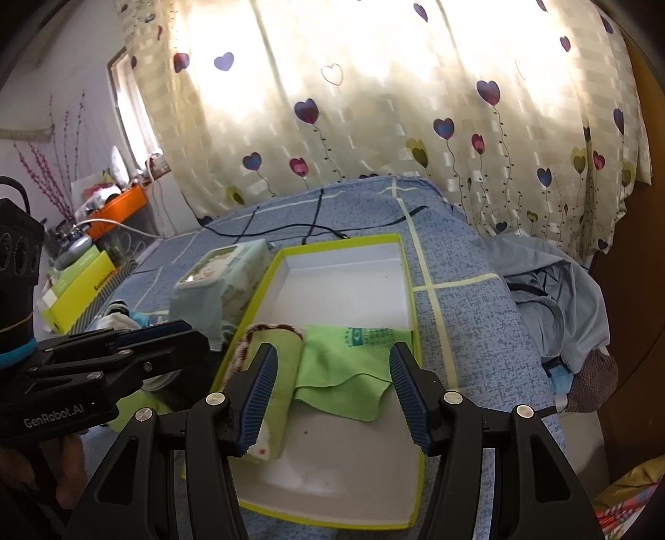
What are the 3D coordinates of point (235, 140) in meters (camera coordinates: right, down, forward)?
(-0.229, -0.339, 0.510)

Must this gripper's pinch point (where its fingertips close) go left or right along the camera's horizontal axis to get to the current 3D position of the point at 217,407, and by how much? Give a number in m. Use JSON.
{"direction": "left", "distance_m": 0.038}

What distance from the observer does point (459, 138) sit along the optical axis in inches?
16.89

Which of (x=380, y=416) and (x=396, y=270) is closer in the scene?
(x=380, y=416)

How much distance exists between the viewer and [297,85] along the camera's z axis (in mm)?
452

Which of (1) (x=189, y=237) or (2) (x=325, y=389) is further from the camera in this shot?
(1) (x=189, y=237)

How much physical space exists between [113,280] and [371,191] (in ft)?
2.275

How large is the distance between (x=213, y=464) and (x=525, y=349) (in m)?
0.225

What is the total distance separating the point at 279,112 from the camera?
490mm

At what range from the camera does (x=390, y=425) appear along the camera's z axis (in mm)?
153

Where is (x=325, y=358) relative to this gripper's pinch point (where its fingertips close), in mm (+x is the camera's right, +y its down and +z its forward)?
(-6, 24, 70)

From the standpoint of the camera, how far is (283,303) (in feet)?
0.948

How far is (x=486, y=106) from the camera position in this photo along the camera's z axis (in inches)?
16.05

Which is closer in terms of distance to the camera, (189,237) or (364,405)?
(364,405)

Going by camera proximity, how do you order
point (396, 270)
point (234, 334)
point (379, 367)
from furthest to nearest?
point (396, 270), point (234, 334), point (379, 367)

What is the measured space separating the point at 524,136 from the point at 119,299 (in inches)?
39.29

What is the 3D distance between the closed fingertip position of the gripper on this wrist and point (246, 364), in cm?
8.2

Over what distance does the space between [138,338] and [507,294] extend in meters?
0.311

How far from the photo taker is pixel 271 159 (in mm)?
546

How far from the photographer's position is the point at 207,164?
1.784 feet

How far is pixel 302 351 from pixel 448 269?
180 millimetres

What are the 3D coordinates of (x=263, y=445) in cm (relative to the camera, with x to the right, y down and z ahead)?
(-4.4, 10.5, 13.6)

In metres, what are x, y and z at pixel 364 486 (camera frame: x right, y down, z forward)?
(0.021, 0.128, 0.122)

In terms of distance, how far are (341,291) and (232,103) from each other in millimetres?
522

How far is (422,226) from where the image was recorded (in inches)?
13.41

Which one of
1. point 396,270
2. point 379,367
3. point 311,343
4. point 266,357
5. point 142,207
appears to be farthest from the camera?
point 142,207

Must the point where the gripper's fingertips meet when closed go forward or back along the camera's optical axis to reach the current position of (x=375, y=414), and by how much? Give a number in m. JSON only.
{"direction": "forward", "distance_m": 0.024}
